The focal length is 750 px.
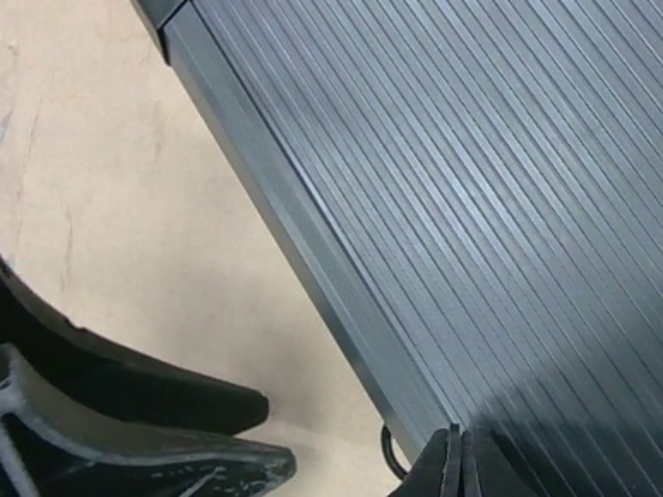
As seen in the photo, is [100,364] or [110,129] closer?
[100,364]

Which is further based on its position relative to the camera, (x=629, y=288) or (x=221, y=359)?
(x=221, y=359)

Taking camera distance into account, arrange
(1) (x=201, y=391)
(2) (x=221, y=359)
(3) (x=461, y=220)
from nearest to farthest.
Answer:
(3) (x=461, y=220) < (1) (x=201, y=391) < (2) (x=221, y=359)

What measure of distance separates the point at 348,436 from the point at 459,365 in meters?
0.165

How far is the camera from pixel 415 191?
0.147m

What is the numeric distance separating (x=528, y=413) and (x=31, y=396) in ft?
0.424

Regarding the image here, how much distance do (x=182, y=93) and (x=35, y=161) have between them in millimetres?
110

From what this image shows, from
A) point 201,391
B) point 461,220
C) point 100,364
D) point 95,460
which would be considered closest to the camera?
point 461,220

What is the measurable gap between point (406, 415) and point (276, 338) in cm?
17.1

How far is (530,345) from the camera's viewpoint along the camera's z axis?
133mm

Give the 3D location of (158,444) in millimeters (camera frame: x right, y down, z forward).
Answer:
(-51, 60, 240)

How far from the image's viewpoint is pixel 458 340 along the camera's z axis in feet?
0.466

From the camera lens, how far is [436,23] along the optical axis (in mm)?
143

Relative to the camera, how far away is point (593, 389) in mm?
126

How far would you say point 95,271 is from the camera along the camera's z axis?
15.17 inches

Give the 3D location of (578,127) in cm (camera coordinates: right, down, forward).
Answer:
(4.4, -2.2, 12.8)

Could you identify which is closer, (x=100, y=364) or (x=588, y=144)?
(x=588, y=144)

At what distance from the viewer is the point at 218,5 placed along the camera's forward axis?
0.174 m

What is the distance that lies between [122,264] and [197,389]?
106mm

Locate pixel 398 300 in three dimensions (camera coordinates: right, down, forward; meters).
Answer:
(0.014, 0.011, 0.150)

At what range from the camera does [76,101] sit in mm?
383

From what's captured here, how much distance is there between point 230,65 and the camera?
0.174 m

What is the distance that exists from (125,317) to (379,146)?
252mm
